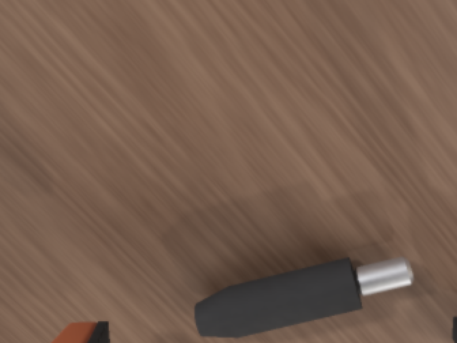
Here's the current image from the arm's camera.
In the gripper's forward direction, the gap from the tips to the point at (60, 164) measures 1 centimetre.
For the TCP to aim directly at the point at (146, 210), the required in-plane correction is 3 centimetres left and 2 centimetres up.
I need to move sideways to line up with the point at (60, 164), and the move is 4 centimetres left.
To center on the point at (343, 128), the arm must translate right.
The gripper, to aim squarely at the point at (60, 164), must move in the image up.
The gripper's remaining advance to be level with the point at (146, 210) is 1 centimetre.
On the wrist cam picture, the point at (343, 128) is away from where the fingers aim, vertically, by 4 centimetres up.
